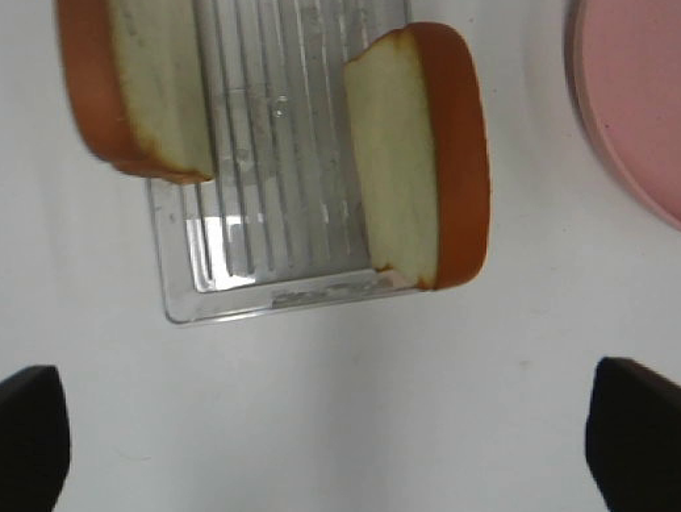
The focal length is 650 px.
Prompt: How far is the point at (134,436) from me, looking through this camera?
Response: 35.4 centimetres.

Prompt: How far is the point at (526,213) from me, looking through this camera?
Response: 35.5 centimetres.

Prompt: How far is the point at (401,361) from me, looking through this camera?
Response: 35.9 centimetres.

Prompt: How far is the point at (42,359) from me, looking through this camera?
Response: 34.7 centimetres.

Prompt: How far is the point at (34,392) from me, looking through this camera?
Response: 10.6 centimetres.

Prompt: How far is the point at (605,375) from me, looking through this camera?
Response: 11.7 centimetres.

Prompt: Looking at this photo, what's the depth of the point at (392,348)?
Response: 35.8 centimetres.

Prompt: What is the direct line distance between the point at (401,361) and the point at (392,348)?
Response: 0.9 centimetres.

